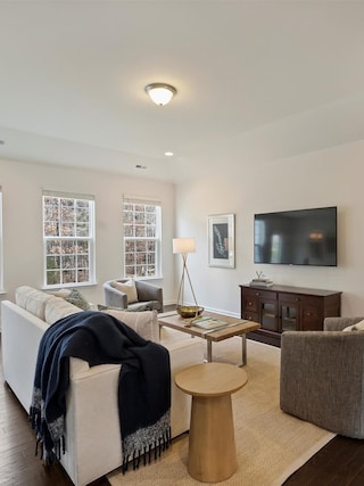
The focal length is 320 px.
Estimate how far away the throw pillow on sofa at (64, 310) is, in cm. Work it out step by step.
Edge pixels: (46, 322), (79, 307)
True size ≈ 28.1 cm
Apparent size = sqrt((79 - 46)^2 + (322 - 307)^2) = 36 px
Depth = focal length * true size / apparent size = 320 * 28.1 / 36 = 249.8 cm
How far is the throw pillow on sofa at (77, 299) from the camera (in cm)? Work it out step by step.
Edge pixels: (67, 294), (90, 308)
True size ≈ 28.7 cm
Apparent size = sqrt((90 - 67)^2 + (308 - 294)^2) = 27 px
Depth = focal length * true size / apparent size = 320 * 28.7 / 27 = 340.1 cm
